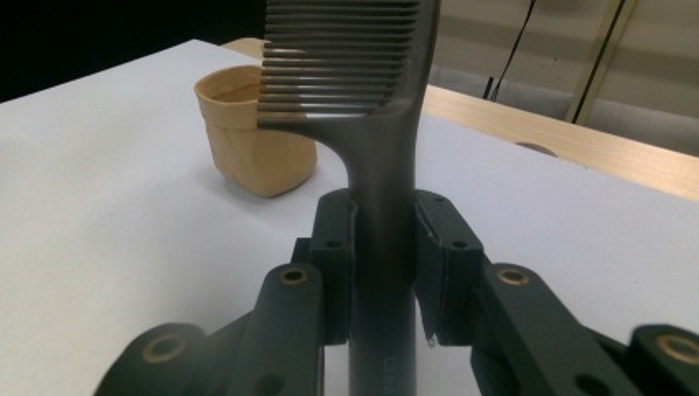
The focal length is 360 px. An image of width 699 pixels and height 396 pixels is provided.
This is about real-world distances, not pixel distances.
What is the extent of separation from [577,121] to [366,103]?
1.514 metres

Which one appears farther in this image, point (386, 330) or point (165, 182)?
point (165, 182)

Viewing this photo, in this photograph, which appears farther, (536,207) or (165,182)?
(165,182)

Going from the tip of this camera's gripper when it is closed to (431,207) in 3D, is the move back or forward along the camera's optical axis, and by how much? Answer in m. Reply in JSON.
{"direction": "back", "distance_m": 0.020}

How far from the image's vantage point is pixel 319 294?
6.4 centimetres

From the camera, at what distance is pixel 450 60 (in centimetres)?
148.0

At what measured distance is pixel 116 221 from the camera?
26.8 centimetres

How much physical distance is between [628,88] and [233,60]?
4.174ft

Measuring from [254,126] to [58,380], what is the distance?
0.174m

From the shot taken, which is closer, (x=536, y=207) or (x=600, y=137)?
(x=536, y=207)

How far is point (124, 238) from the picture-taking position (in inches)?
9.98

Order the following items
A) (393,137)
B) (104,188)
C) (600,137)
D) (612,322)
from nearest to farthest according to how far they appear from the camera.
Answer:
(393,137)
(612,322)
(104,188)
(600,137)

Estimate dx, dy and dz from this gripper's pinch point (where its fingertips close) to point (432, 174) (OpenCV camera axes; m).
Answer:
(0.058, -0.025, 0.175)

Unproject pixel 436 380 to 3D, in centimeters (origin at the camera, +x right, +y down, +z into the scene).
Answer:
(4.1, 8.7, 16.9)

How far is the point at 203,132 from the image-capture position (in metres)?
0.359

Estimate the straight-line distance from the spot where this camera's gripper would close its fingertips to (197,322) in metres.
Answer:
0.143

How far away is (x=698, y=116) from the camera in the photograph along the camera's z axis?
3.598ft

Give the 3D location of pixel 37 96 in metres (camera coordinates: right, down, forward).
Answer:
(-0.402, -0.130, 0.459)

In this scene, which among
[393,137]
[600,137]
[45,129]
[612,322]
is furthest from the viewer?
[45,129]

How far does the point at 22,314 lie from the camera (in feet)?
0.695

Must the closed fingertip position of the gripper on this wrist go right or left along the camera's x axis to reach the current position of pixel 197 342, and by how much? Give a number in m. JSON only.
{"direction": "left", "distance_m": 0.034}

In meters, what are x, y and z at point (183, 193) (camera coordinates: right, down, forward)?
(-0.133, -0.003, 0.287)

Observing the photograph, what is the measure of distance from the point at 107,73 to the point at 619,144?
0.636 meters

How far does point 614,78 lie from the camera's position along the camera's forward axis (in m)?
1.170

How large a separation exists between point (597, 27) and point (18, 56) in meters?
1.456

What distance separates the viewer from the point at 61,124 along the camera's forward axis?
39.5 centimetres

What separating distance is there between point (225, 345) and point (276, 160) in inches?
8.07
